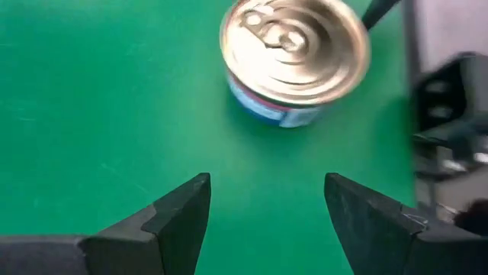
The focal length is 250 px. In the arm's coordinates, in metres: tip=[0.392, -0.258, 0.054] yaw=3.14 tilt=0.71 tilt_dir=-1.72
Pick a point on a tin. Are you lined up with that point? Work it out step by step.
Tin: at (293, 56)
Spot straight below the gripper: (252, 197)
Error right in the image ≈ 0.018 m
Error up in the image ≈ 0.071 m
Image right, in the arm's axes = (cos(yaw), sin(yaw)) = (cos(3.14), sin(3.14)) = (-1.000, 0.002)
Image up, in the arm's axes = (-sin(yaw), cos(yaw)) = (-0.002, -1.000)
Move = error right · image right + error up · image up = 0.018 · (-1.000, 0.002) + 0.071 · (-0.002, -1.000) = (-0.018, -0.071) m
Target = tip + move = (0.392, -0.258) + (-0.018, -0.071) = (0.374, -0.329) m
Distance to move = √((-0.018)² + (-0.071)²) = 0.073 m
Lined up (within 0.02 m)? 0.073 ≥ 0.02, so no
